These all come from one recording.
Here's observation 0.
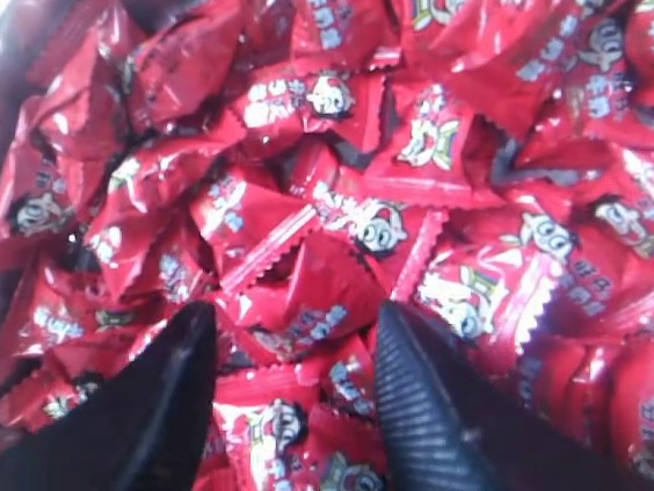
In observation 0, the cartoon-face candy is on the right.
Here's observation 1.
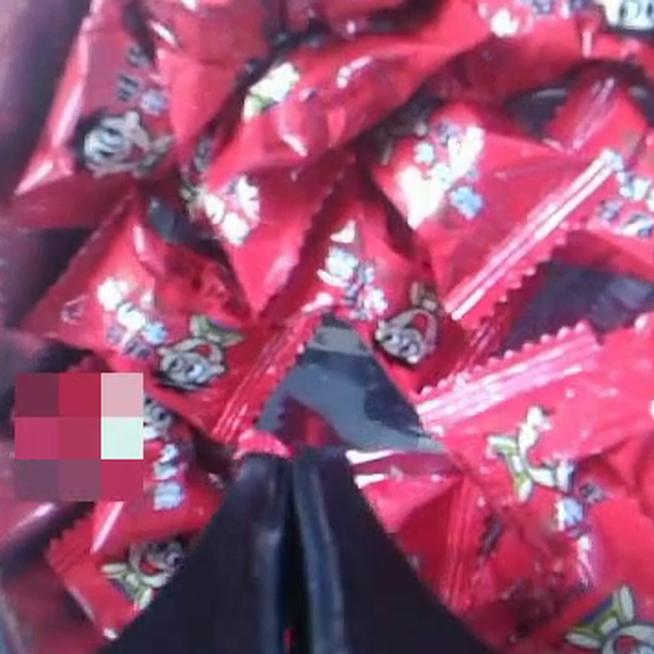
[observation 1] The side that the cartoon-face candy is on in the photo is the left.
